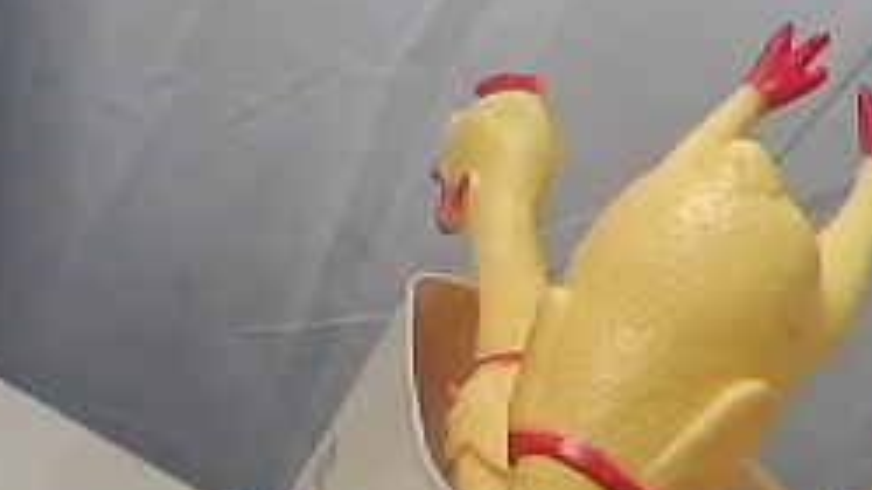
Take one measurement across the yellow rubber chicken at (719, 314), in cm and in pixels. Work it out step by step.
Physical size: about 8.1 cm
Endpoints: (600, 221), (801, 379)
Size in the image = sqrt((801 - 600)^2 + (379 - 221)^2) = 256 px
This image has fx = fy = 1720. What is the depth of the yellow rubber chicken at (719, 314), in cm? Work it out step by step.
Depth = focal length * physical size / size in the image = 1720 * 8.1 / 256 = 54.4 cm
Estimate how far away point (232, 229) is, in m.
0.858
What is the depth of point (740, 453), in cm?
53.7
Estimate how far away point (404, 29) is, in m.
0.818
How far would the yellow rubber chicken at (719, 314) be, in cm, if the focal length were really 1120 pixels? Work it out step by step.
Depth = focal length * physical size / size in the image = 1120 * 8.1 / 256 = 35.4 cm
